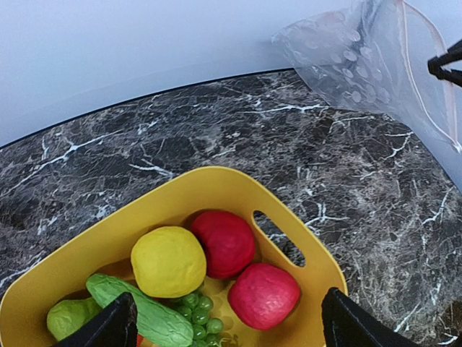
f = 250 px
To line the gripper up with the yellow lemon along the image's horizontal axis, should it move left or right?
left
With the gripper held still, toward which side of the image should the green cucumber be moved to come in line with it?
right
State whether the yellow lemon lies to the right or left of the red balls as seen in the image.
left
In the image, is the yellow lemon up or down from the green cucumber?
up
